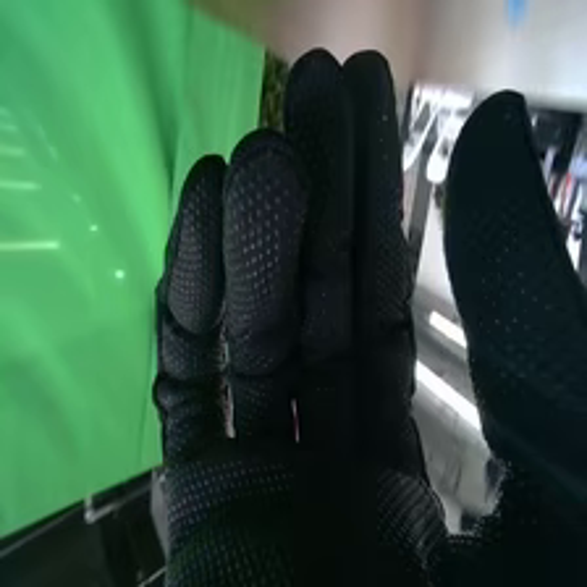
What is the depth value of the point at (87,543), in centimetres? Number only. 209
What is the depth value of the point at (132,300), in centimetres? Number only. 114
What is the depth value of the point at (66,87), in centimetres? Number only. 88
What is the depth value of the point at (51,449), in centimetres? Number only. 104
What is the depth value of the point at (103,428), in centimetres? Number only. 115
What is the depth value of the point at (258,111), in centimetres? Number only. 133
